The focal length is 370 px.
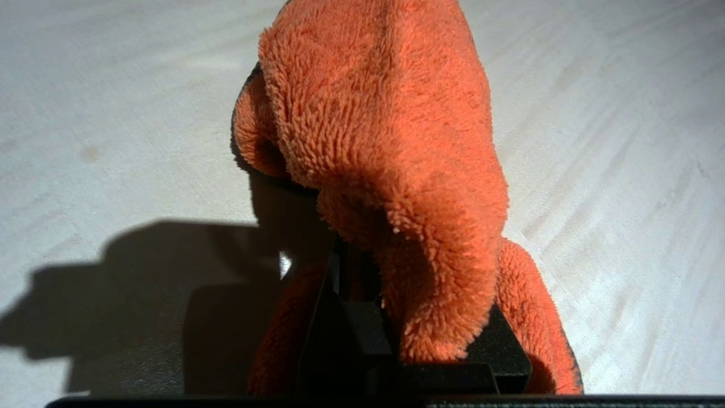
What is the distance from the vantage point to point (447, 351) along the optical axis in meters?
0.069

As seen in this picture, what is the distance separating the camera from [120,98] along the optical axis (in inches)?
4.90

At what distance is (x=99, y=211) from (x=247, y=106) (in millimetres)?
56

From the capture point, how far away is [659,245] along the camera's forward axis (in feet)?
0.587

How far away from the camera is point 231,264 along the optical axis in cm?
12.1

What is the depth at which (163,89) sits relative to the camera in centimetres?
12.9

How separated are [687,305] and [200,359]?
21.3cm

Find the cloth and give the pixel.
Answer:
(385, 125)

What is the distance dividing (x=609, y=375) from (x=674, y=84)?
178 mm

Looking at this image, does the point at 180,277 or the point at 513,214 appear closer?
the point at 180,277

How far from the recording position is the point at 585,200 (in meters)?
0.172

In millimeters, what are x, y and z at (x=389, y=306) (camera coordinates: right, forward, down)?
(5, 80, 22)

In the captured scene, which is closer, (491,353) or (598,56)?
(491,353)

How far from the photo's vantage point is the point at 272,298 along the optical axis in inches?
4.82

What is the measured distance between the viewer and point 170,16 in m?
0.137

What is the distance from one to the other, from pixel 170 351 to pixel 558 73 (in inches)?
8.25

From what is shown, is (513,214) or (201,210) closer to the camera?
(201,210)

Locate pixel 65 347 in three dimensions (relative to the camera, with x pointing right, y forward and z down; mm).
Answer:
(-84, 103, 40)
